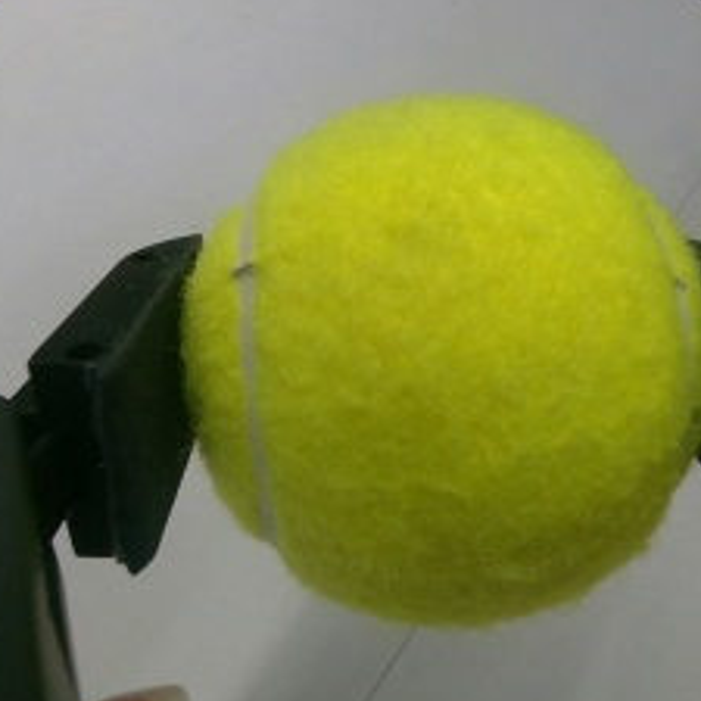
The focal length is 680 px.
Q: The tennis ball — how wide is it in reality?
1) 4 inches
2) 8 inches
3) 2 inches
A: 3
